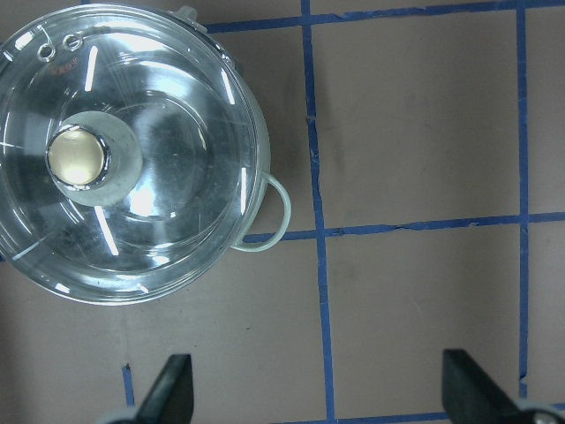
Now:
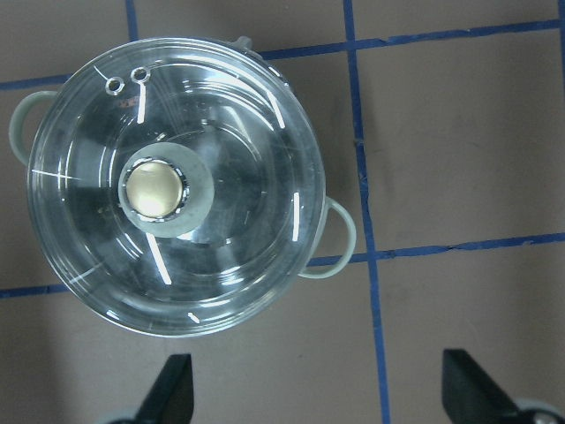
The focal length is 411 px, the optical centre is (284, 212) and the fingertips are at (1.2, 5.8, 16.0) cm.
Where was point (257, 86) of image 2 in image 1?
[195, 57]
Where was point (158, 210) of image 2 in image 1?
[80, 178]
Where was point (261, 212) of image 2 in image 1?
[202, 185]
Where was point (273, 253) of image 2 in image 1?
[213, 227]
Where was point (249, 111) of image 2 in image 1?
[190, 84]
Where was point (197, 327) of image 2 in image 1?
[138, 295]
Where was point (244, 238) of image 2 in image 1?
[189, 211]
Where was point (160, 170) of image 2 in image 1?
[82, 139]
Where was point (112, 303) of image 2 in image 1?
[57, 276]
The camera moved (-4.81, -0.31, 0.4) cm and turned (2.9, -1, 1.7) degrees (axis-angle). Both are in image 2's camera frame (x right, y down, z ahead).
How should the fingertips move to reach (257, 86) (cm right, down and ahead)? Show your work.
Same point in image 1: (195, 57)
Lens distortion: small
Without the rotation = (195, 57) rotated by (-2.9, 1, -1.7) degrees = (200, 83)
Parallax in x = 200 - 257 = -57 px
Pixels from centre = 200 - 284 = -84 px
Depth = (focal length * move right - pixels from centre * move ahead) / parallax = (411 * (-4.81) - (-84) * 0.4) / (-57) = (-1976.91 - (-33.6)) / (-57) = -1943.31 / (-57) = 34.1 cm
Right of the camera = (x - centre x) * depth / focal length = (257 - 284) * 34.1 / 411 = -2.2 cm
Down from the camera = (y - centre y) * depth / focal length = (86 - 212) * 34.1 / 411 = -10.5 cm
From the fingertips = (right, down, depth) - fingertips = (-2.2, -10.5, 34.1) - (1.2, 5.8, 16.0) = (-3.4, -16.3, 18.1) cm
Is that point where the fingertips would close? no
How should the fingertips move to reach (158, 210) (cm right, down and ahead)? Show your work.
Same point in image 1: (80, 178)
Lens distortion: small
Without the rotation = (80, 178) rotated by (-2.9, 1, -1.7) degrees = (89, 205)
Parallax in x = 89 - 158 = -69 px
Pixels from centre = 89 - 284 = -195 px
Depth = (focal length * move right - pixels from centre * move ahead) / parallax = (411 * (-4.81) - (-195) * 0.4) / (-69) = (-1976.91 - (-78)) / (-69) = -1898.91 / (-69) = 27.5 cm
Right of the camera = (x - centre x) * depth / focal length = (158 - 284) * 27.5 / 411 = -8.4 cm
Down from the camera = (y - centre y) * depth / focal length = (210 - 212) * 27.5 / 411 = -0.1 cm
From the fingertips = (right, down, depth) - fingertips = (-8.4, -0.1, 27.5) - (1.2, 5.8, 16.0) = (-9.6, -5.9, 11.5) cm
Is that point where the fingertips would close? no
